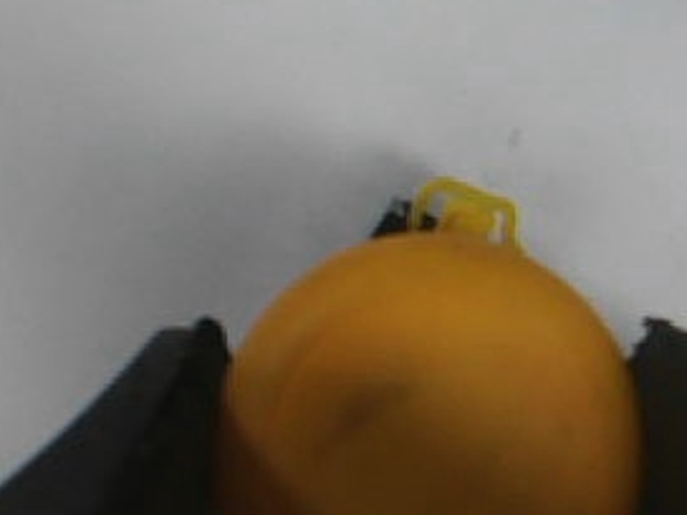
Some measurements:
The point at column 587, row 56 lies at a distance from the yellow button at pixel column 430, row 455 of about 9 centimetres.
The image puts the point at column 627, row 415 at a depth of 12 centimetres.
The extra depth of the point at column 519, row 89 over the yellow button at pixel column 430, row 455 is 7 centimetres.
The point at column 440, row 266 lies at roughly 12 centimetres from the camera.
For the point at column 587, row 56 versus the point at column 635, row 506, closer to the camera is the point at column 635, row 506.
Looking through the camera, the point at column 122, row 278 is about 18 centimetres away.
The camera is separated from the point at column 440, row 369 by 11 centimetres.
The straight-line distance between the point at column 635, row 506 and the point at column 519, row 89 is 8 centimetres.
